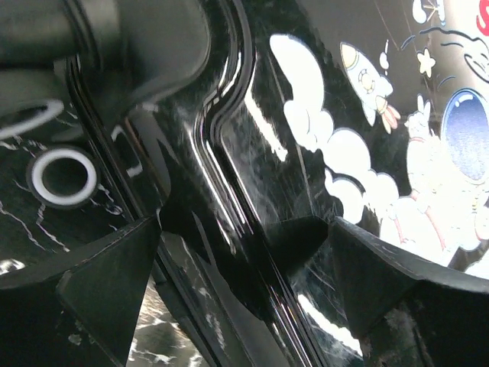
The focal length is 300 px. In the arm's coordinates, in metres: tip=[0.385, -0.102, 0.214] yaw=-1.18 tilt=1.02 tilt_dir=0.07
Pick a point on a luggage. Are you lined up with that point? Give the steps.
Luggage: at (229, 176)
Going straight down, the gripper lands at: (241, 224)
Offset right in the picture ≈ -0.012 m
Offset up in the picture ≈ 0.023 m
Picture right, in the arm's axes = (cos(yaw), sin(yaw)) = (cos(-1.18), sin(-1.18)) = (0.381, -0.925)
Picture up, in the arm's axes = (-sin(yaw), cos(yaw)) = (0.925, 0.381)
Move = offset right × picture right + offset up × picture up = -0.012 × (0.381, -0.925) + 0.023 × (0.925, 0.381) = (0.017, 0.020) m
Goal = tip + move = (0.385, -0.102) + (0.017, 0.020) = (0.402, -0.082) m
Distance to move = √(0.017² + 0.020²) = 0.026 m
Lined up (within 0.02 m)? 0.026 ≥ 0.02, so no
